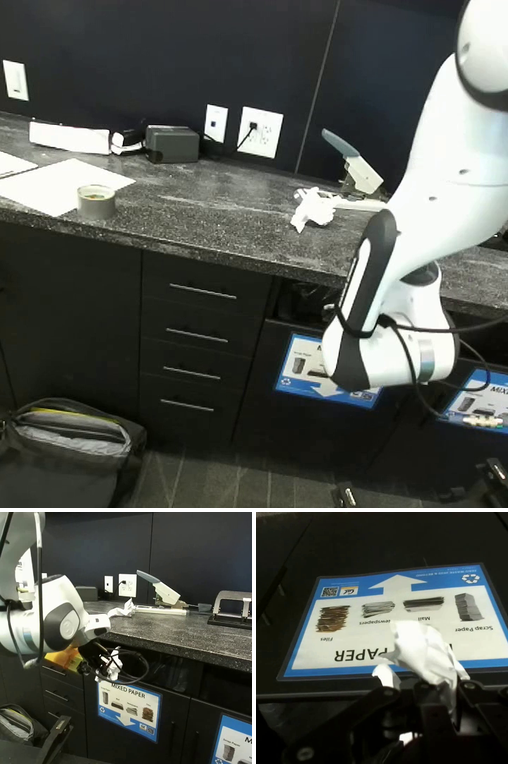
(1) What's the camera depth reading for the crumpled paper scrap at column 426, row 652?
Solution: 151 mm.
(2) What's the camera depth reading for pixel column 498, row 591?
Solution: 376 mm.
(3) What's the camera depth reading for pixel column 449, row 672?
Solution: 143 mm.
